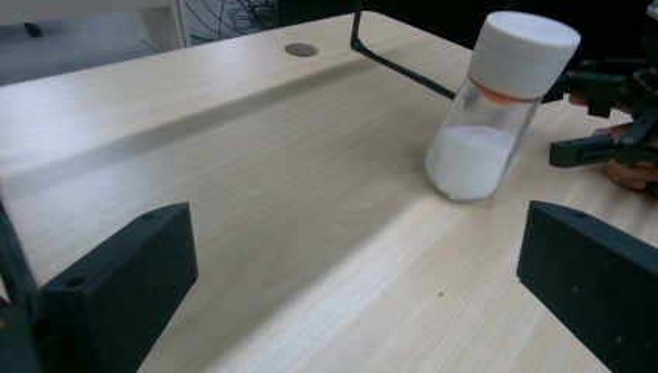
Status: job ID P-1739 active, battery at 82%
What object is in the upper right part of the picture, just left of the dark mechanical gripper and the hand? A clear jar with a white lid
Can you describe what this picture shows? A gripper's two dark jaws frame a light wooden table, where a clear container of white granules with a white cap sits near another dark mechanical device and part of a hand.
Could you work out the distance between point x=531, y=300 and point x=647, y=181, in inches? around 8.2 inches
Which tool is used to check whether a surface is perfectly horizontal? A spirit level
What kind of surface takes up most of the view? A light wood-grain tabletop
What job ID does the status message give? P-1739
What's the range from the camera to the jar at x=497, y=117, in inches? around 9.8 inches
